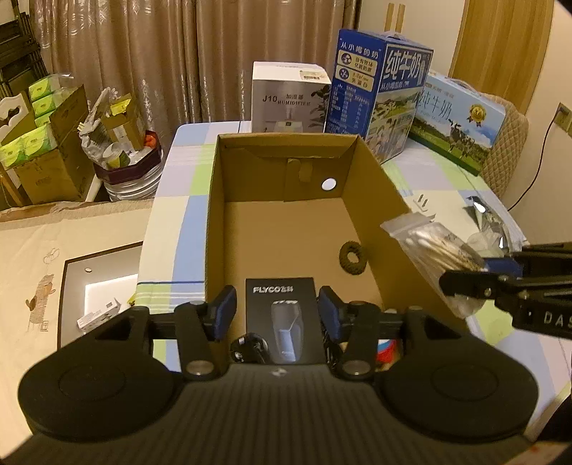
From where this photo was taken, how far away is pixel (296, 19)? Tell me briefly.
The camera's distance to pixel (296, 19) comes out to 41.9 inches.

Which one's further back, pixel (392, 63) or pixel (478, 106)? Use a full sentence.
Ranking pixel (392, 63) and pixel (478, 106) by depth, the farther comes out as pixel (478, 106).

Less than 20 inches between the lens and pixel (344, 11)?
No

Check: pixel (262, 48) nearer than 21 inches to camera?
No

